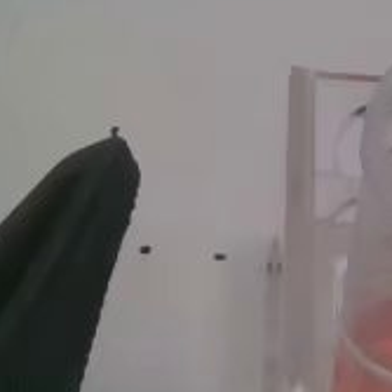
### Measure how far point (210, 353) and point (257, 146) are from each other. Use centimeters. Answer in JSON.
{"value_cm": 6.9}

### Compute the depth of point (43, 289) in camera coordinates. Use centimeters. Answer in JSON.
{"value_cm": 9.6}

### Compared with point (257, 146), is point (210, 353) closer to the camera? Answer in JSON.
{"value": true}

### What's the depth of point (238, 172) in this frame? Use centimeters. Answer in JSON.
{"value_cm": 23.3}

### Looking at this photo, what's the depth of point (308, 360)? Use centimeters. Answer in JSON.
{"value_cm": 13.4}

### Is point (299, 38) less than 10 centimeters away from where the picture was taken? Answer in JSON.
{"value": false}

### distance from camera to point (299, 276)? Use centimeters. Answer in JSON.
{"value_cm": 13.6}

